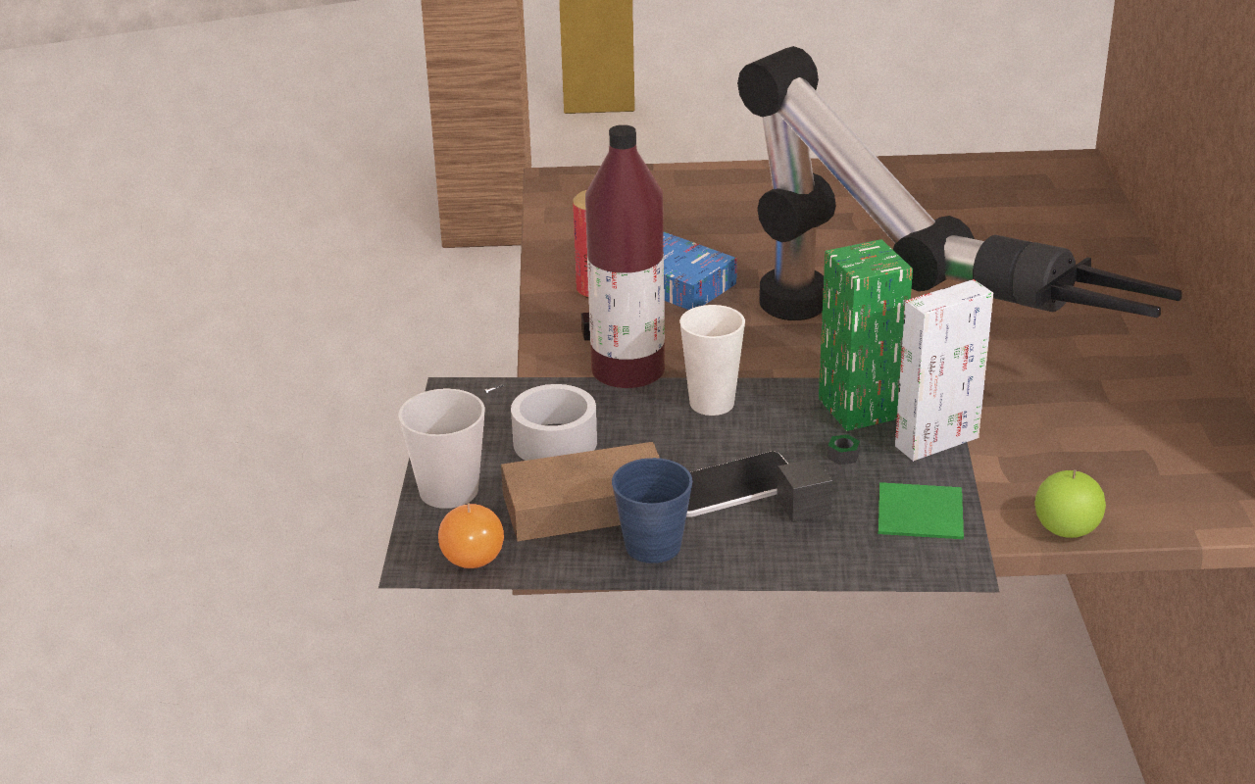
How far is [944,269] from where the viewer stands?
2.030m

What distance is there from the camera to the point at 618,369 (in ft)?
7.004

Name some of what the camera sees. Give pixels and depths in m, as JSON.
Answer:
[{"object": "cup", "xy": [712, 356], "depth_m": 2.041}]

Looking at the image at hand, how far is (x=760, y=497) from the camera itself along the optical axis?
1.952 m

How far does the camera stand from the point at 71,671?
2.790 metres

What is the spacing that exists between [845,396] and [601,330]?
295 mm

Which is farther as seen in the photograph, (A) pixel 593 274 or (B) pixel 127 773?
(B) pixel 127 773

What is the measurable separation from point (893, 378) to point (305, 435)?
155.9 centimetres

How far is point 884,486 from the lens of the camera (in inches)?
77.32

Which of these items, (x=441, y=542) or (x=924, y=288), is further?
(x=924, y=288)

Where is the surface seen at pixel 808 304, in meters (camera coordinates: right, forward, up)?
(0.224, 2.256, 0.109)

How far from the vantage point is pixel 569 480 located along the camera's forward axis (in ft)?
6.302

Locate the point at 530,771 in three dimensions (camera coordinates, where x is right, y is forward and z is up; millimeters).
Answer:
(-137, 2590, -541)

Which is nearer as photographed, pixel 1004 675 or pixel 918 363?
pixel 918 363

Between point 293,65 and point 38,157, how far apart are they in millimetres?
754

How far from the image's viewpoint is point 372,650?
281.8cm

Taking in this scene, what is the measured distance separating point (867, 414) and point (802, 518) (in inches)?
7.69

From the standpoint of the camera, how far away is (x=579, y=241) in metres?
2.285
